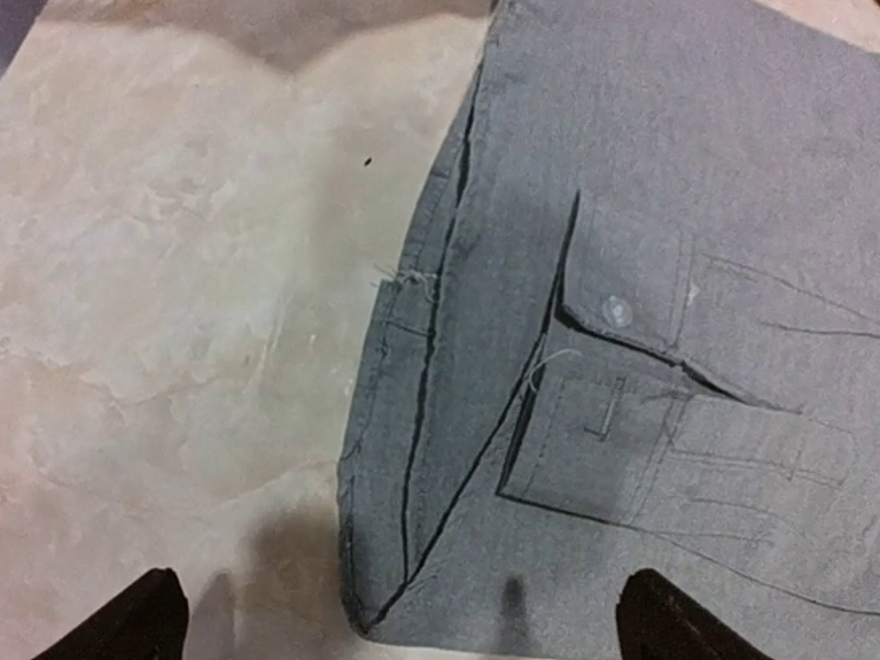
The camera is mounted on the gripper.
If the robot's other arm moved the grey cloth near x=641, y=358 into line with this gripper, toward which side of the image would it move it?
=> Left.
If the gripper's fingertips can travel only 9 cm, is the small button near x=616, y=309 within reach?
=> No.
